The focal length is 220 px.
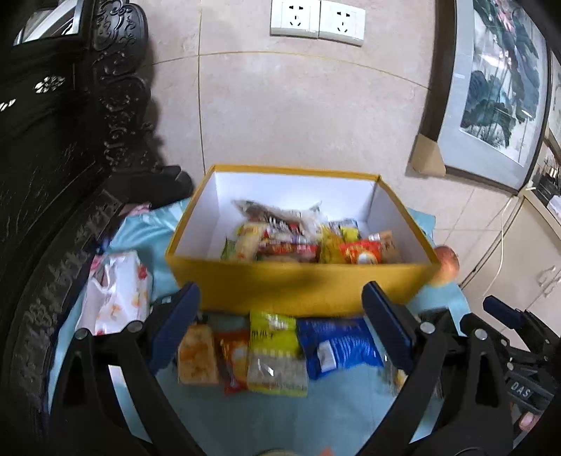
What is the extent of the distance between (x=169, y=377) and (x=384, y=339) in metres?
0.259

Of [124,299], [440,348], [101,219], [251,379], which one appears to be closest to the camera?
[440,348]

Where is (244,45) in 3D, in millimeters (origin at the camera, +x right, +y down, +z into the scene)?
(-62, -317, 283)

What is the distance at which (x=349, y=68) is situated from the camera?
0.312 metres

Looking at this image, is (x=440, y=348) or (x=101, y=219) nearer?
(x=440, y=348)

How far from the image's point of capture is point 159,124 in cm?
36.7

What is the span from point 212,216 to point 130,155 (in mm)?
207

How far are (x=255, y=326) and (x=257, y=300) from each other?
1.34 inches

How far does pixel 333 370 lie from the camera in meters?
0.185

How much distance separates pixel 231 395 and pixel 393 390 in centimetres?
20.9

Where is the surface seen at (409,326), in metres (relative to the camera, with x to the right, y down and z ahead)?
(0.052, 0.041, 0.068)

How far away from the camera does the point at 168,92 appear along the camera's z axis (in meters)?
0.325

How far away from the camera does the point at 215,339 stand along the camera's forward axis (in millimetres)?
231

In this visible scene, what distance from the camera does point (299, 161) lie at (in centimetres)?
44.2

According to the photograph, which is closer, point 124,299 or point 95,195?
point 124,299

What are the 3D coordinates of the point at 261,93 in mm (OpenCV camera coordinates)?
(-35, -241, 348)

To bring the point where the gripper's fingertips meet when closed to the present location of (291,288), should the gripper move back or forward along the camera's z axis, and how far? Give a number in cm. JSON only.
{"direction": "forward", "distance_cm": 9.2}

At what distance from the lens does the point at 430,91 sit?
1.041 ft

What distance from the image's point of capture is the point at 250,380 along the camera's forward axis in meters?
0.186

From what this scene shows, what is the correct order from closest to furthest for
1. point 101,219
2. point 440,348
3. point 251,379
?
point 440,348 → point 251,379 → point 101,219

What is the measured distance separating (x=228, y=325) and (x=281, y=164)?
327 millimetres

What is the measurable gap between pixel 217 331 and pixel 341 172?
1.093 ft

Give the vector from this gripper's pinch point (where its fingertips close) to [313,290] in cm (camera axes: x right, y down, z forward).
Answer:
(3.7, 3.8, 9.5)

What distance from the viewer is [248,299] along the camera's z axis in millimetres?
238

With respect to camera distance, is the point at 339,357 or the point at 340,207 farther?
the point at 340,207

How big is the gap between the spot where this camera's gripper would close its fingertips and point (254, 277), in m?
0.086

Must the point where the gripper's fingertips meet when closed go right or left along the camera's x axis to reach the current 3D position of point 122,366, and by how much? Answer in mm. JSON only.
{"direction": "left", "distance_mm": 49}
